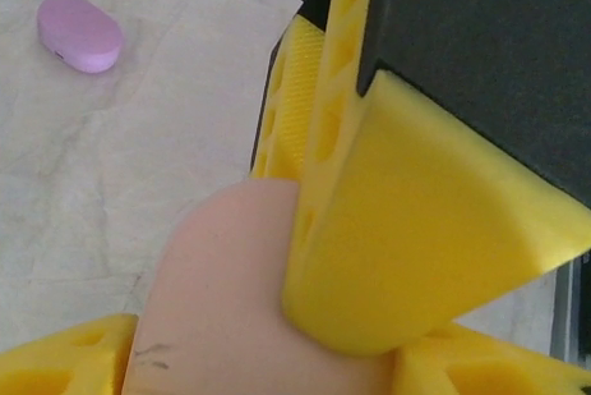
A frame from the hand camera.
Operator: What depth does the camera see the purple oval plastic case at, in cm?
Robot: About 33.1 cm from the camera.
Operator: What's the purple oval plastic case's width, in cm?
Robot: Best guess: 4.2 cm.
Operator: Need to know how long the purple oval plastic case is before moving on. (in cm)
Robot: Around 6.0 cm long.
